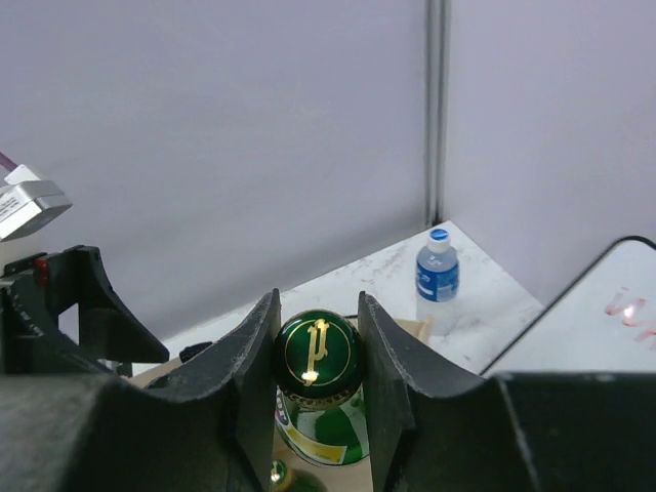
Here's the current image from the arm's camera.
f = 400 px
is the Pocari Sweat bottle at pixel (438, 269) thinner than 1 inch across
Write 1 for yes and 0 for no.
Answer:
0
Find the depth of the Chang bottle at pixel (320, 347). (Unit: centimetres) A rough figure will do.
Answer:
About 11 centimetres from the camera.
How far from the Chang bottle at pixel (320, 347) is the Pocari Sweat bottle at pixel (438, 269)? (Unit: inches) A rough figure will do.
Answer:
About 19 inches, straight-line.
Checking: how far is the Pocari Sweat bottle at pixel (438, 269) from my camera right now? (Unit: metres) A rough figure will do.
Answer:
Maybe 0.57 metres.
